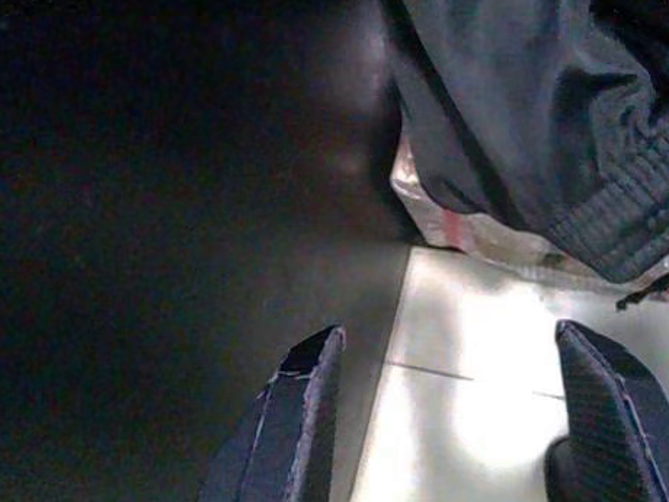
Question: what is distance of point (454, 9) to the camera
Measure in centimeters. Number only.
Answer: 20.4

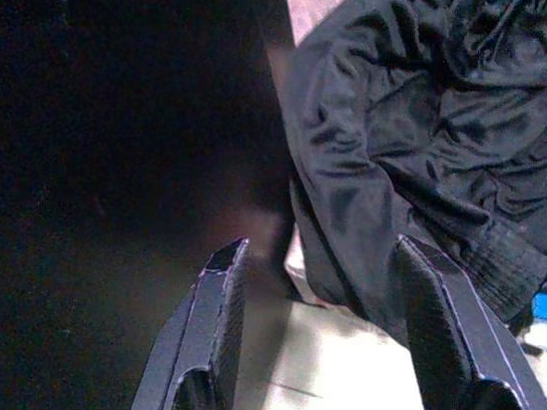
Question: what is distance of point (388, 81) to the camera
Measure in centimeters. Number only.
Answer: 29.5

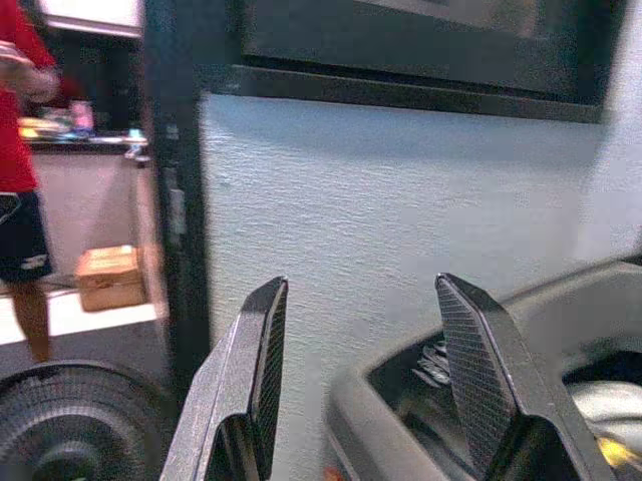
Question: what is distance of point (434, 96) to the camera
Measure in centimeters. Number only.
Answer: 45.4

